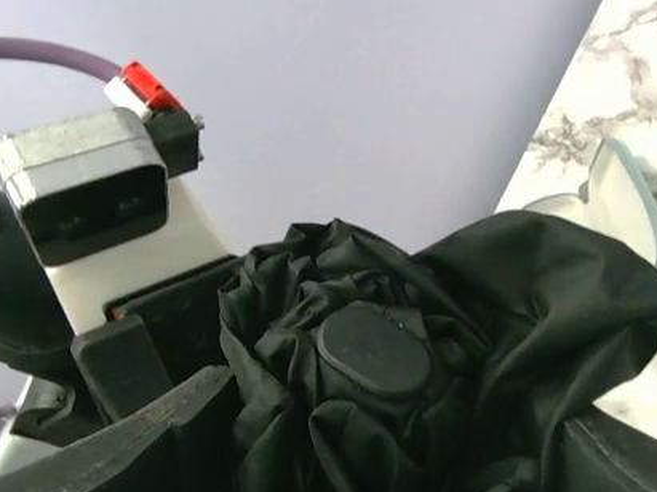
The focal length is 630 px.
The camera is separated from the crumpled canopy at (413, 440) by 10.3 cm.
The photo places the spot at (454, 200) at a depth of 82.8 cm.
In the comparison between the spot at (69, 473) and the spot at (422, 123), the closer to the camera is the spot at (69, 473).
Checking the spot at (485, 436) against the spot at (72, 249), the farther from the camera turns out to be the spot at (72, 249).
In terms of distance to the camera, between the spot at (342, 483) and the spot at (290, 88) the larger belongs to the spot at (290, 88).
